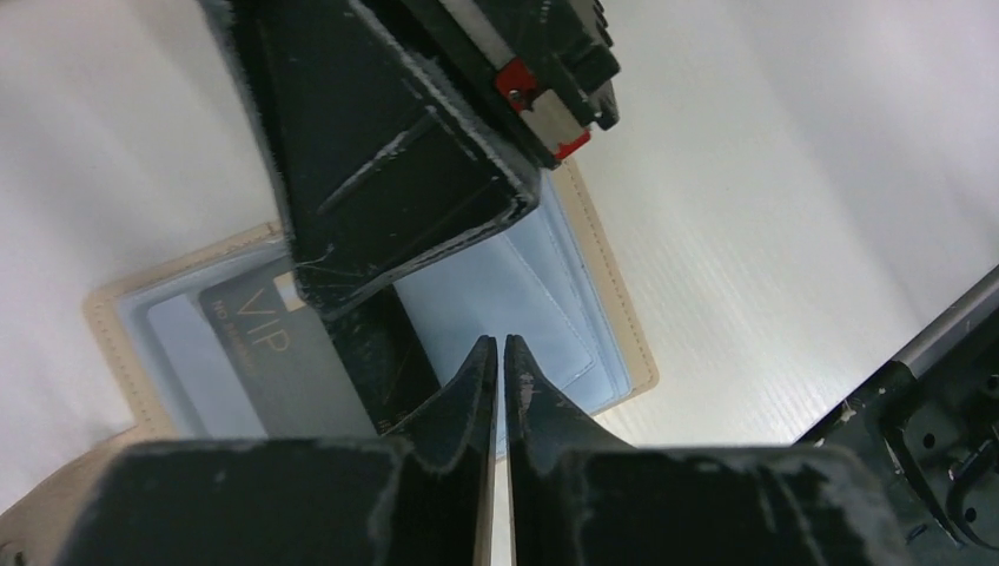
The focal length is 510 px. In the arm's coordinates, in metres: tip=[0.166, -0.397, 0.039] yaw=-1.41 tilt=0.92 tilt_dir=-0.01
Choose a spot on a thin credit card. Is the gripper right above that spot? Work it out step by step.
Thin credit card: at (269, 329)
Spot straight below the gripper: (484, 340)
Gap right in the image: about -0.067 m
Gap up in the image: about 0.005 m
Image right, in the arm's axes = (cos(yaw), sin(yaw)) = (cos(-1.41), sin(-1.41)) = (0.160, -0.987)
Image up, in the arm's axes = (-sin(yaw), cos(yaw)) = (0.987, 0.160)
Move = gap right * image right + gap up * image up = -0.067 * (0.160, -0.987) + 0.005 * (0.987, 0.160) = (-0.006, 0.067) m
Goal = tip + move = (0.166, -0.397) + (-0.006, 0.067) = (0.160, -0.330) m
Distance to move = sqrt((-0.006)^2 + 0.067^2) = 0.067 m
Lined up (within 0.02 m)? 0.067 >= 0.02, so no
